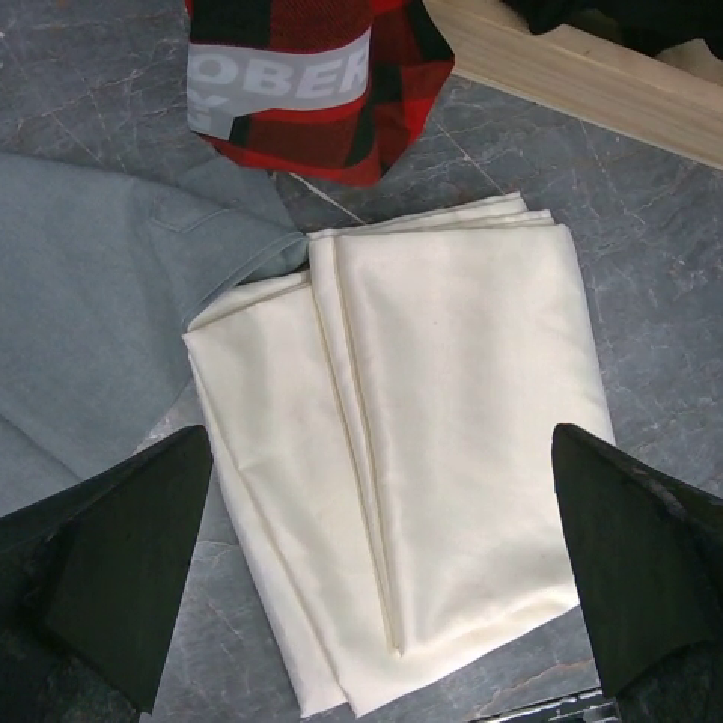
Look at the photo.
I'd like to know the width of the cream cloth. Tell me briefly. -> The estimated width of the cream cloth is 8.8 inches.
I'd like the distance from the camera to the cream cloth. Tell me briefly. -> In camera coordinates, the cream cloth has a depth of 12.6 inches.
